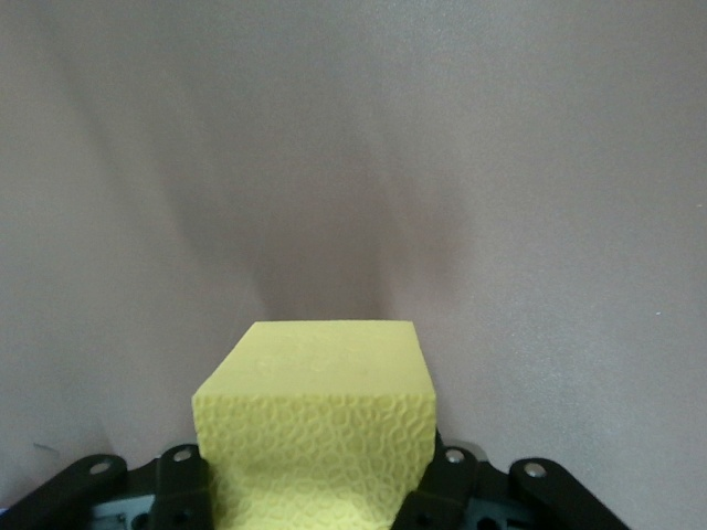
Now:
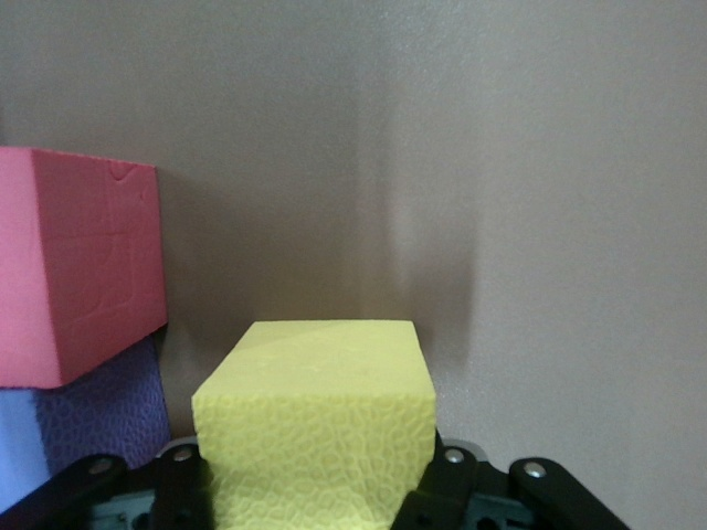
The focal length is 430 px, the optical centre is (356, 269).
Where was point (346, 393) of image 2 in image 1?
moved
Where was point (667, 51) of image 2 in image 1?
[468, 358]
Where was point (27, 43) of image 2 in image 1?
[123, 432]
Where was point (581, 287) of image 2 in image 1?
hidden
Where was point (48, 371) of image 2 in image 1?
out of view
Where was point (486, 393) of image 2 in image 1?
out of view
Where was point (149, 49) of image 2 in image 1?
[178, 422]
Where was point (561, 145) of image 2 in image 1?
hidden
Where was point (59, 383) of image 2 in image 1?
out of view
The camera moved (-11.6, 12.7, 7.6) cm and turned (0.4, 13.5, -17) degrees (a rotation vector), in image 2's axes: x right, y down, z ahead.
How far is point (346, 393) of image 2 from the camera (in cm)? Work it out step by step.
Same point in image 1: it moved, so can't triangulate
Depth by eye ≈ 10.3 cm
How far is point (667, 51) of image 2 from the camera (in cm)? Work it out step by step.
Same point in image 1: (468, 358)
Lens distortion: small
With the camera's turn undone = (468, 358) rotated by (-0.4, -13.5, 17) degrees = (335, 372)
Parallax in x = 335 - 667 = -332 px
Pixels from centre = 335 - 356 = -21 px
Depth = (focal length · move right - pixels from centre · move ahead) / parallax = (430 · (-11.6) - (-21) · 7.6) / (-332) = (-4988 - (-159.6)) / (-332) = -4828.4 / (-332) = 14.5 cm
